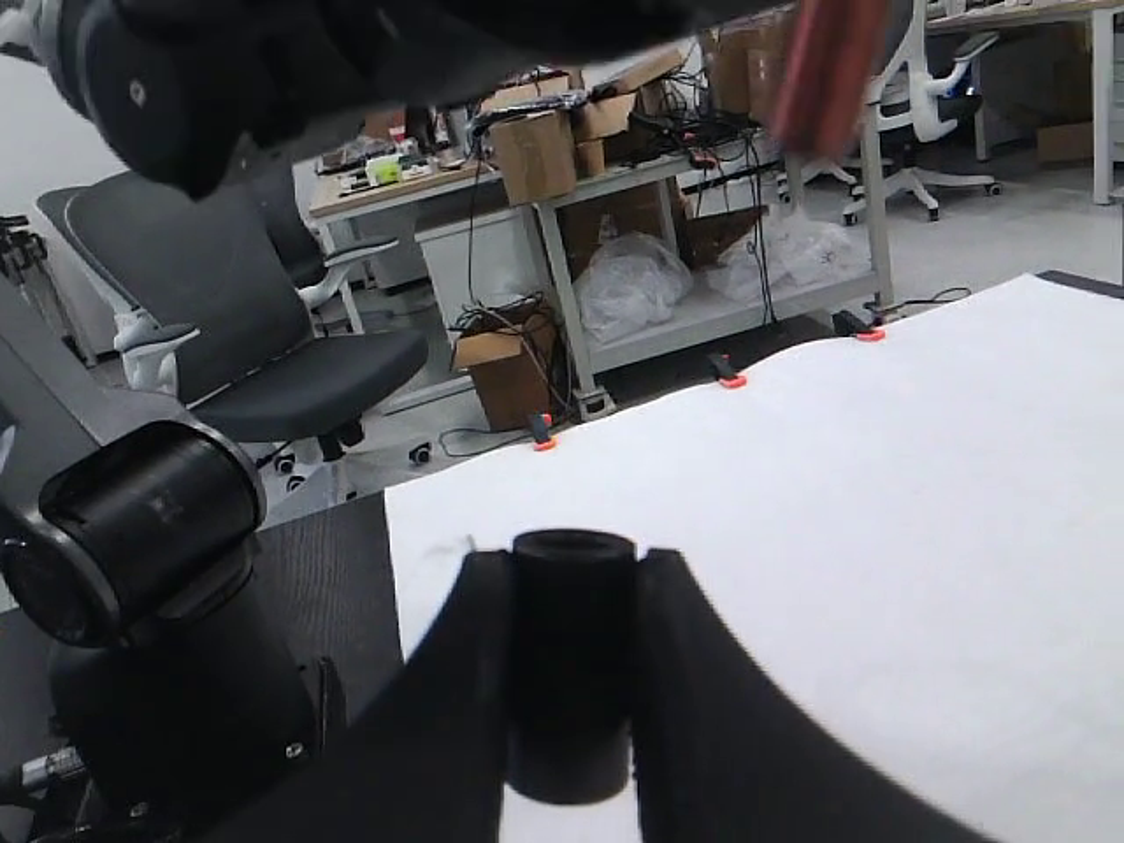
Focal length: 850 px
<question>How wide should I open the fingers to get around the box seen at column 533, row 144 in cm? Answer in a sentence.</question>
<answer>Width-wise, the box seen at column 533, row 144 comes in at 19 centimeters.</answer>
